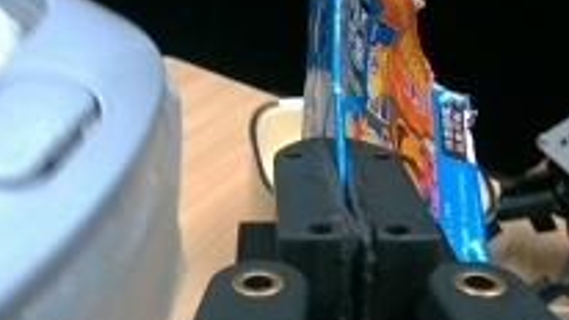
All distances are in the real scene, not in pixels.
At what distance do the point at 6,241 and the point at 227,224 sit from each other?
40.2cm

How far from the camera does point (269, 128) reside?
0.40 m

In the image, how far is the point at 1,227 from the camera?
96mm

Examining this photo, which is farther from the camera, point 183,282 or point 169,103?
point 183,282

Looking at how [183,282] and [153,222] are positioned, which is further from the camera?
[183,282]

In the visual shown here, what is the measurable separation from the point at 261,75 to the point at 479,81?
1.893ft

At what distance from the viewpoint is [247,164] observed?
1.893ft

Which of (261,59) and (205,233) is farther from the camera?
(261,59)

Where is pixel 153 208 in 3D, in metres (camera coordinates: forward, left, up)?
(0.149, 0.032, -0.012)

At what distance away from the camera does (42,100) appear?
0.409 ft

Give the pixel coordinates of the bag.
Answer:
(368, 42)

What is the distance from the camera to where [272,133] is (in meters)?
0.40

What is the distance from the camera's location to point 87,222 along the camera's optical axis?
10.8 cm

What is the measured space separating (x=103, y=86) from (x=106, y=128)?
0.053 feet

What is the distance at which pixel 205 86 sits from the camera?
706mm

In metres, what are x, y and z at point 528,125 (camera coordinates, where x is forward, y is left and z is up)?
(1.145, -0.466, 0.065)

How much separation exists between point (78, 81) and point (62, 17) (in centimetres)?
3.7

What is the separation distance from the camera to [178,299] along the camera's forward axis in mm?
417
